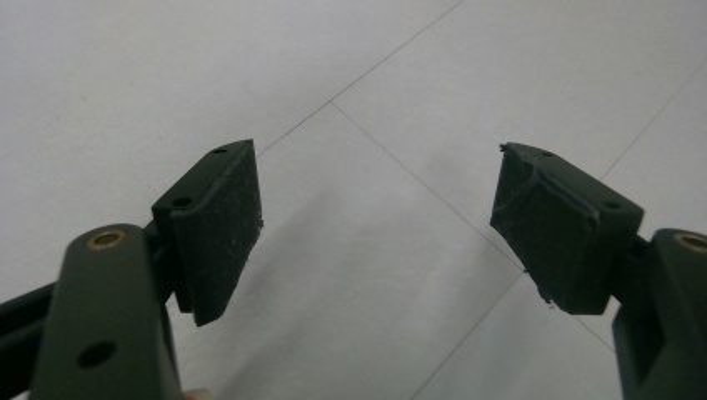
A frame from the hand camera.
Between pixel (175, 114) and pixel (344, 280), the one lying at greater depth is pixel (175, 114).
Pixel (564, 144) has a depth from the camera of 133 mm.
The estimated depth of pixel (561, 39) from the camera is 152 mm.
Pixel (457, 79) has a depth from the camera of 145 mm.
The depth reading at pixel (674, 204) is 123 mm.
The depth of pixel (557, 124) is 136 mm.
